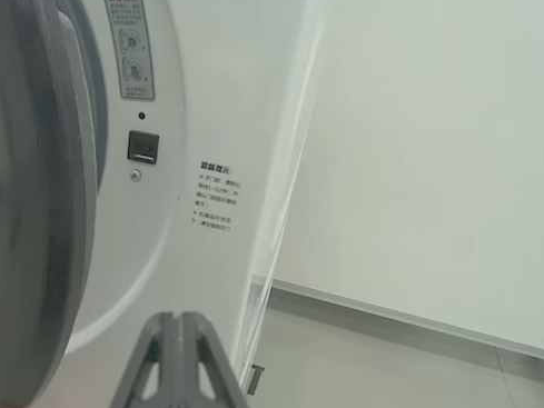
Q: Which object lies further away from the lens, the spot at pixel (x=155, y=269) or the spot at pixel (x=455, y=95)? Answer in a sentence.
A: It's the spot at pixel (x=455, y=95).
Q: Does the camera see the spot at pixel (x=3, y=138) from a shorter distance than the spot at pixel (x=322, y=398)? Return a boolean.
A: True
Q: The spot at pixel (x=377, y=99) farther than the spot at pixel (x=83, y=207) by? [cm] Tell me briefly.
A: Looks like 70.4 centimetres.
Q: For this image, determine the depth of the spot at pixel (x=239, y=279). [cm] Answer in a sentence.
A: It's 39.5 centimetres away.
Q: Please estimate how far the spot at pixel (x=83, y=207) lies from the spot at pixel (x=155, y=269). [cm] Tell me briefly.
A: 13.8 centimetres
